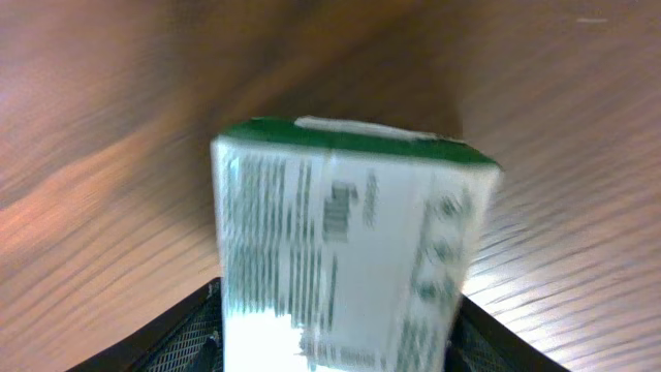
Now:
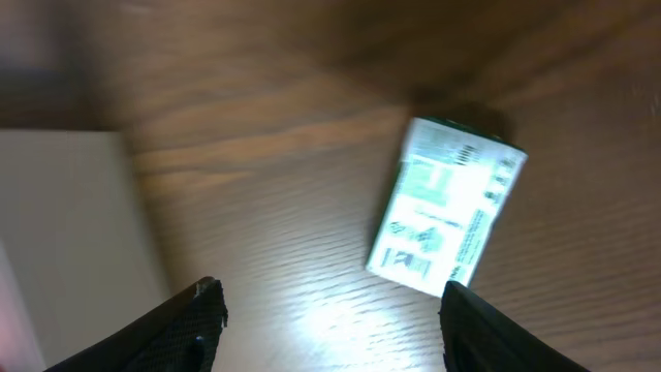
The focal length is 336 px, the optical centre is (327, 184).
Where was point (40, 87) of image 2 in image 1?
out of view
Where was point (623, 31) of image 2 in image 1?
out of view
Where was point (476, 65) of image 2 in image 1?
[189, 23]
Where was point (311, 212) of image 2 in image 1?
[82, 323]
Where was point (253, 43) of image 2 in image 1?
out of view
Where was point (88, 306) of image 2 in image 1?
out of view
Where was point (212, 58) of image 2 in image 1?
out of view
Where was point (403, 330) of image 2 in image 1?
out of view
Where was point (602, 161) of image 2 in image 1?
[506, 153]
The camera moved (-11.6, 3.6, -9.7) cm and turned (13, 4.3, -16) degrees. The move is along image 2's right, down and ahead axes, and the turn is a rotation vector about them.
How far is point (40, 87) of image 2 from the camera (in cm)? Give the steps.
In image 1: out of view, so can't triangulate
Depth by eye: about 22.5 cm
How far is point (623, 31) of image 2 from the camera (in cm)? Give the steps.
In image 1: out of view, so can't triangulate
Depth by eye: about 17.6 cm
